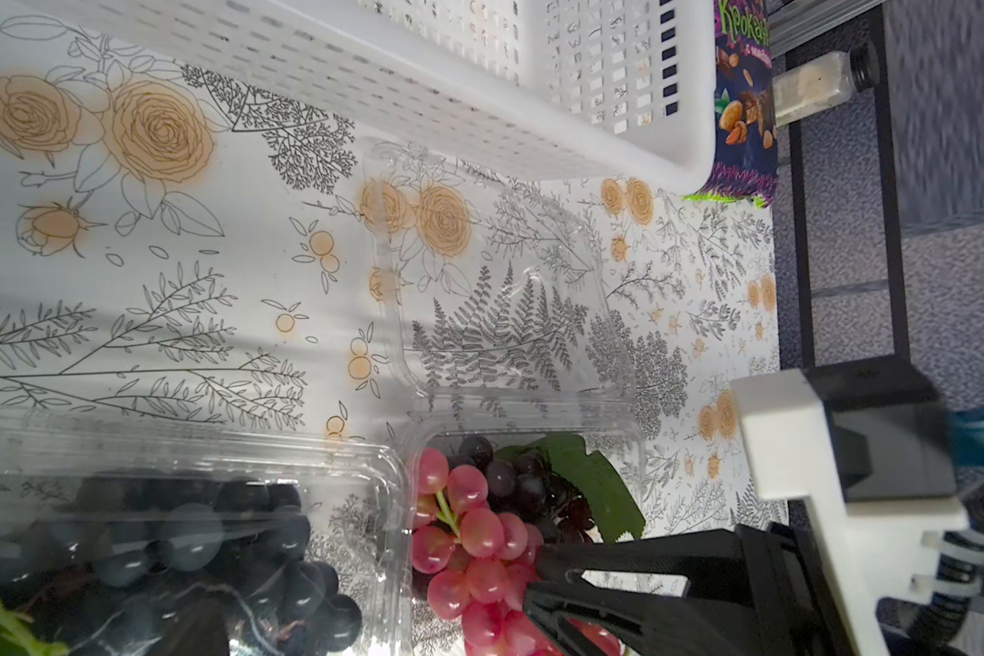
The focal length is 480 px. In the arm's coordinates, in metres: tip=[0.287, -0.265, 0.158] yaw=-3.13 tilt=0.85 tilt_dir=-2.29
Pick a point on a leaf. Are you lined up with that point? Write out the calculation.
Leaf: at (36, 28)
Going straight down, the gripper lands at: (274, 531)
Offset right in the image ≈ -0.079 m
Offset up in the image ≈ 0.171 m
Image right, in the arm's axes = (cos(yaw), sin(yaw)) = (cos(-3.13), sin(-3.13)) = (-1.000, -0.012)
Image up, in the arm's axes = (-sin(yaw), cos(yaw)) = (0.012, -1.000)
Move = offset right · image right + offset up · image up = -0.079 · (-1.000, -0.012) + 0.171 · (0.012, -1.000) = (0.081, -0.170) m
New position = tip + move = (0.287, -0.265) + (0.081, -0.170) = (0.368, -0.435) m
Length of the move = √(0.081² + (-0.170)²) = 0.188 m
Lined up (within 0.02 m)? 0.188 ≥ 0.02, so no
